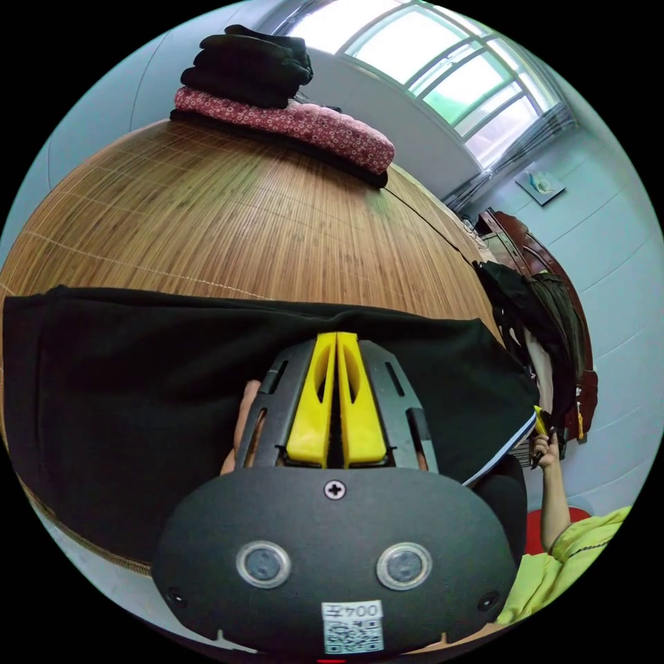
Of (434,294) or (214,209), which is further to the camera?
(434,294)

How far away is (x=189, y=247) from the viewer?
166 mm

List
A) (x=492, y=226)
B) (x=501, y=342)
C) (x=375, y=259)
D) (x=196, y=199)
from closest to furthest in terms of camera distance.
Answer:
(x=196, y=199)
(x=375, y=259)
(x=501, y=342)
(x=492, y=226)

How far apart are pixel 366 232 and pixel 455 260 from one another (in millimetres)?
544

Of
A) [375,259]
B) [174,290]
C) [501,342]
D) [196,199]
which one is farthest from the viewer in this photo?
[501,342]

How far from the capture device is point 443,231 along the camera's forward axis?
0.780m

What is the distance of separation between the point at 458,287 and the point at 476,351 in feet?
0.985

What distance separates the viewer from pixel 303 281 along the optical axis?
0.753ft

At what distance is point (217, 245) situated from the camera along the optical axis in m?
0.185

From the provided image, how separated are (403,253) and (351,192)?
0.210m

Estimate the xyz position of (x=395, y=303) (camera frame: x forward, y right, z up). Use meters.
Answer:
(0.312, 0.102, 0.057)

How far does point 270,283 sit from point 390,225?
1.305 ft

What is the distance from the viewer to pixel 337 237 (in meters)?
0.301

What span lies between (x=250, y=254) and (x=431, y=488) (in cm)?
24.9

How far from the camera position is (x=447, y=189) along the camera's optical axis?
1.923 m

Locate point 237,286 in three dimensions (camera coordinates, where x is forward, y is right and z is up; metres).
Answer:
(0.182, -0.098, 0.053)

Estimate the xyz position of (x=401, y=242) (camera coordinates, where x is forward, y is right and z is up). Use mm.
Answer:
(433, 168, 238)

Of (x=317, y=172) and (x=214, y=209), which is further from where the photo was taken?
(x=317, y=172)

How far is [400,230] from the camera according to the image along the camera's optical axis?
0.460 metres

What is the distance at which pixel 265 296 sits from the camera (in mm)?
195

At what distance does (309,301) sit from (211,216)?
176 millimetres

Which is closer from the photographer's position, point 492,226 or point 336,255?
point 336,255

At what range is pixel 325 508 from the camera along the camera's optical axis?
4.1cm
